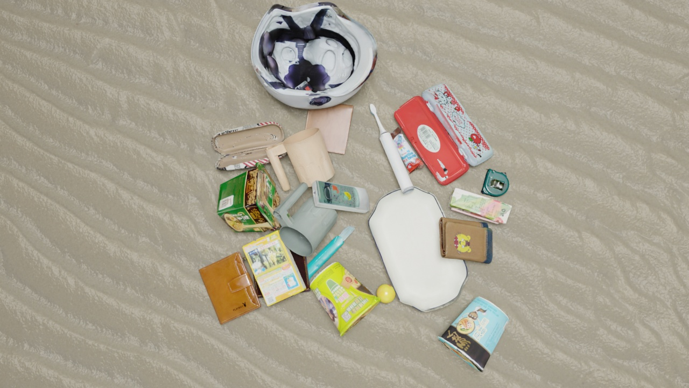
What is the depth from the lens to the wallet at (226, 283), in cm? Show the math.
Edge pixels: (219, 260), (243, 315)
True size across the view ≈ 13.0 cm
Size in pixels = √((243 - 219)² + (315 - 260)²) = 60 px
Focal length ≈ 490 px
Depth = focal length · true size / size in pixels = 490 · 13.0 / 60 = 106.2 cm
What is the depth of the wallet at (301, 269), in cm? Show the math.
Edge pixels: (256, 285), (309, 285)
True size across the view ≈ 11.6 cm
Size in pixels = 309 - 256 = 53 px
Depth = focal length · true size / size in pixels = 490 · 11.6 / 53 = 107.2 cm
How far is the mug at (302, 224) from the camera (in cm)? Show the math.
Edge pixels: (333, 209), (293, 252)
True size across the view ≈ 12.2 cm
Size in pixels = √((333 - 293)² + (252 - 209)²) = 59 px
Depth = focal length · true size / size in pixels = 490 · 12.2 / 59 = 101.3 cm
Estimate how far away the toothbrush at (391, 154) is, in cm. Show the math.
Edge pixels: (371, 103), (409, 191)
True size across the view ≈ 20.6 cm
Size in pixels = √((409 - 371)² + (191 - 103)²) = 96 px
Depth = focal length · true size / size in pixels = 490 · 20.6 / 96 = 105.1 cm
